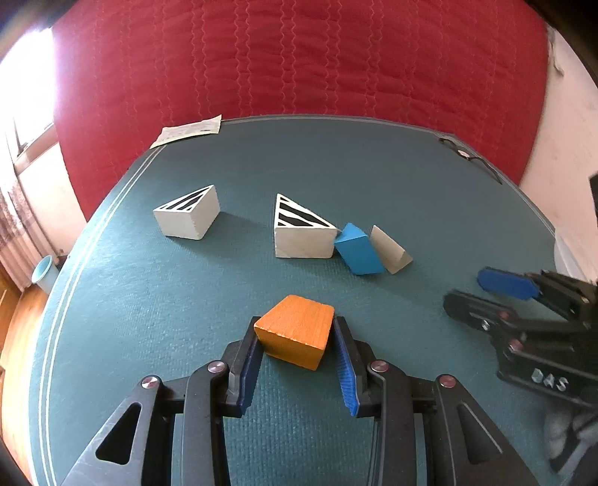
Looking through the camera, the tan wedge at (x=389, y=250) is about 15 cm away.
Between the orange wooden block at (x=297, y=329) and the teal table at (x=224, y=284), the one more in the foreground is the orange wooden block.
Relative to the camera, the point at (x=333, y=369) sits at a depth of 12 cm.
